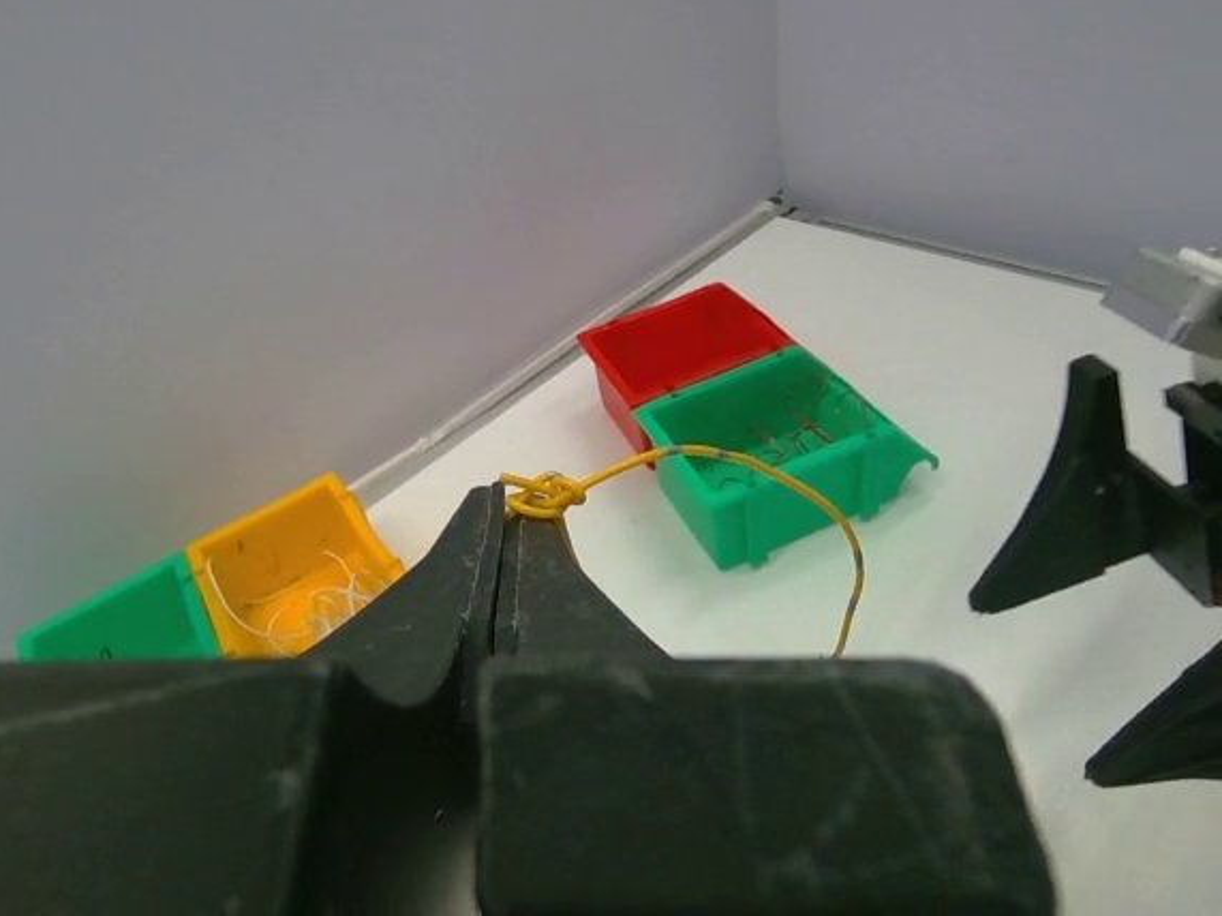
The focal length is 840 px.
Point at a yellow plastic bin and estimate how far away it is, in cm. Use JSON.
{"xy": [292, 568], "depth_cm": 64.7}
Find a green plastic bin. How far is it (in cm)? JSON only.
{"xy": [782, 407], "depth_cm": 65.7}
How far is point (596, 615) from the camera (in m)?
0.089
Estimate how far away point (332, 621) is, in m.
0.601
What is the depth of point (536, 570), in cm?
10.3
